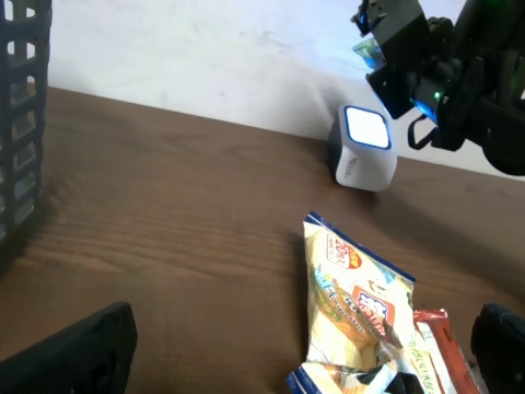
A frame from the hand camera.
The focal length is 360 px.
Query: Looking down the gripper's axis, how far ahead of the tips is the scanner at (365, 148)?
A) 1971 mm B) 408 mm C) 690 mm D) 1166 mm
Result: B)
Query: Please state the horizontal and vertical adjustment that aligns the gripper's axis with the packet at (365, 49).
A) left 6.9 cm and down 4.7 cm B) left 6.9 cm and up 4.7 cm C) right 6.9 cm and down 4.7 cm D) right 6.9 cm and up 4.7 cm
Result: D)
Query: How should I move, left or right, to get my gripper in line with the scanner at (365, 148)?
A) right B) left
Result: A)
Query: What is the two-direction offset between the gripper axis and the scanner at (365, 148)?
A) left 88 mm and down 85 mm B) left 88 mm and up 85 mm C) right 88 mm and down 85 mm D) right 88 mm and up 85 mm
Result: C)
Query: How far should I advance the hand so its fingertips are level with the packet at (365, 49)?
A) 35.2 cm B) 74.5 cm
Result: A)
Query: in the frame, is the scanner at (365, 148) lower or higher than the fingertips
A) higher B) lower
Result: A)
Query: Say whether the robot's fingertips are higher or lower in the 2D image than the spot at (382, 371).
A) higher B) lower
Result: A)
